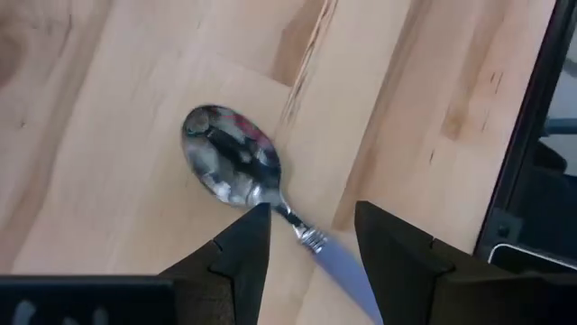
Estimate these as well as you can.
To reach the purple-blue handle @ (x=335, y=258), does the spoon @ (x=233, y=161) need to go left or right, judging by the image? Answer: Right.
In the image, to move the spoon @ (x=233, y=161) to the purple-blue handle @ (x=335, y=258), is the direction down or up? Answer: Down.
